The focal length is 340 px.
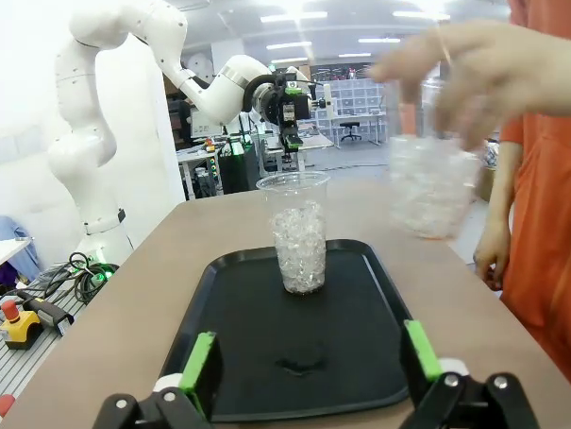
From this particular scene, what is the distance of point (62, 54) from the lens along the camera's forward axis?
24.99 inches

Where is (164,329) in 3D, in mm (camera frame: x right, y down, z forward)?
(-148, 140, 388)

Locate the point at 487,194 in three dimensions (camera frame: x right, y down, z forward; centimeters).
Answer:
(202.1, -21.8, 304.1)

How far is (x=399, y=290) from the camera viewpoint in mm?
393

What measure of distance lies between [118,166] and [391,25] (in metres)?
5.01

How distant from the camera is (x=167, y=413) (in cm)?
7.9

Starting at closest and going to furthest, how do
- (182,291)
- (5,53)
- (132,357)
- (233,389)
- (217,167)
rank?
(233,389), (132,357), (182,291), (5,53), (217,167)

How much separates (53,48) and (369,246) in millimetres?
2176

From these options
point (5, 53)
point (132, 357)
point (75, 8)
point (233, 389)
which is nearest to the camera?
point (233, 389)

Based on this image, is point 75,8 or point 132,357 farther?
point 75,8

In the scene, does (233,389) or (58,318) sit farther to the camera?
(58,318)

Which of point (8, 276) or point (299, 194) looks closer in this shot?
point (299, 194)

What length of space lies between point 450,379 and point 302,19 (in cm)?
549.5

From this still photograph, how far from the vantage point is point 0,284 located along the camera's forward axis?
5.583ft

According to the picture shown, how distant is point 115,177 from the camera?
1.83 metres

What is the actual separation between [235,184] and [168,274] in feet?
8.73

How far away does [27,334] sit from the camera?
551 millimetres

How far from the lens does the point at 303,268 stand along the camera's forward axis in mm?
414

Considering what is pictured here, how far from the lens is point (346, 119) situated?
5735 millimetres

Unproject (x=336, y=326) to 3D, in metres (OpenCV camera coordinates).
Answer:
(0.054, 0.118, 0.349)

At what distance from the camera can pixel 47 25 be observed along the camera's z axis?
152.7 centimetres

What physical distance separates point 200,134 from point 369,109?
320.3cm

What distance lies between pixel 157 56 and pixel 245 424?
753 millimetres
